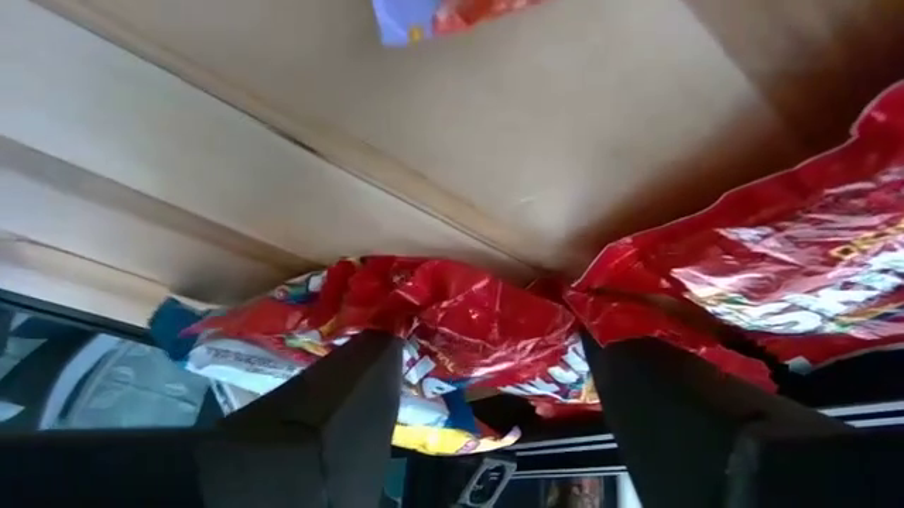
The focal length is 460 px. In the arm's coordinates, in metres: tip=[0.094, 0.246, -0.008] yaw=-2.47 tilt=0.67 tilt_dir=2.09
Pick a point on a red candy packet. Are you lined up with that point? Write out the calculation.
Red candy packet: pixel (466, 332)
Spot straight below the gripper: (505, 330)
Gap right in the picture ≈ -0.009 m
Gap up in the picture ≈ 0.008 m
Picture right, in the arm's axes = (cos(yaw), sin(yaw)) = (cos(-2.47), sin(-2.47)) = (-0.783, -0.622)
Picture up, in the arm's axes = (-sin(yaw), cos(yaw)) = (0.622, -0.783)
Move = gap right · picture right + gap up · picture up = -0.009 · (-0.783, -0.622) + 0.008 · (0.622, -0.783) = (0.012, -0.001) m
Target = tip + move = (0.094, 0.246) + (0.012, -0.001) = (0.106, 0.245) m
Length of the move = √(0.012² + (-0.001)²) = 0.012 m
Lined up (within 0.02 m)? 0.012 < 0.02, so yes
